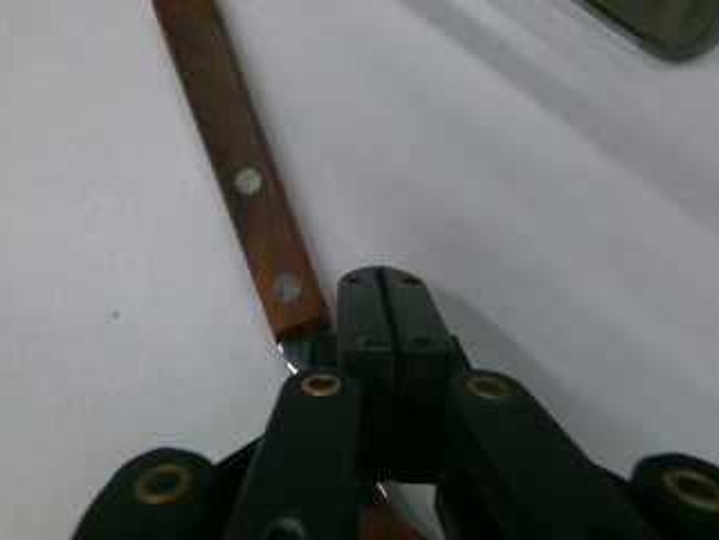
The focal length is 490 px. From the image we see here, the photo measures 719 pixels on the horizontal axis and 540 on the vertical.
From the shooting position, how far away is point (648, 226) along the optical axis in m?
0.123

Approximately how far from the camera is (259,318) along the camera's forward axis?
11.3cm

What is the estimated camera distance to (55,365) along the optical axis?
0.110 metres

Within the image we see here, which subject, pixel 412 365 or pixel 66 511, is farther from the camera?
pixel 66 511

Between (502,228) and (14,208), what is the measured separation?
0.122 metres

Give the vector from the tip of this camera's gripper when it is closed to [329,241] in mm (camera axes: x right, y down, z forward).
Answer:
(-9, -13, 5)

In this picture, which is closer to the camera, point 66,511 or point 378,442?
point 378,442

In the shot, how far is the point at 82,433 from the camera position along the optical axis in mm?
107

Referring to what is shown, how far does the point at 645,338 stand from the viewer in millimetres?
117

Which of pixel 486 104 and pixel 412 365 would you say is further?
pixel 486 104

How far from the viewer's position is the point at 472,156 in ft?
0.404

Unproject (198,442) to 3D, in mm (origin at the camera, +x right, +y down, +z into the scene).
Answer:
(-36, 38, 107)

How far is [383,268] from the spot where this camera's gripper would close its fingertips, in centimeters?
0.8

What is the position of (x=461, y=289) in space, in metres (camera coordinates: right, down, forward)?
(0.024, 0.004, 0.116)

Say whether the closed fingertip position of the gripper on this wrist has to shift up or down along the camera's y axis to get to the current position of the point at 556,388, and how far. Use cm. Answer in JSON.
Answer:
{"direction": "down", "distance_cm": 2.0}

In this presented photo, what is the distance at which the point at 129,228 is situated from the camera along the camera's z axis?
0.118 m

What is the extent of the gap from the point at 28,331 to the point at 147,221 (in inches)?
1.51

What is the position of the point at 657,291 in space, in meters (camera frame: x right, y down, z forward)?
(0.070, 0.005, 0.120)

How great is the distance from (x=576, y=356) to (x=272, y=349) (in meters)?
0.069

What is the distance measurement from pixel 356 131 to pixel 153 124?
2.08 inches

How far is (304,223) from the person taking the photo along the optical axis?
0.389ft

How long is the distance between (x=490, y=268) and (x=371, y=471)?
0.198 ft

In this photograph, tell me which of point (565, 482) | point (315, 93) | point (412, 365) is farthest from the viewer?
point (315, 93)

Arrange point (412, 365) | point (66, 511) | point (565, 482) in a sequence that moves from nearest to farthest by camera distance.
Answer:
point (565, 482) → point (412, 365) → point (66, 511)

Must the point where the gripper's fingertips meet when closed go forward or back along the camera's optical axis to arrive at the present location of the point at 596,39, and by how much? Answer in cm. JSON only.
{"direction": "forward", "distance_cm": 2.1}

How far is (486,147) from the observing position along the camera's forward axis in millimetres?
124
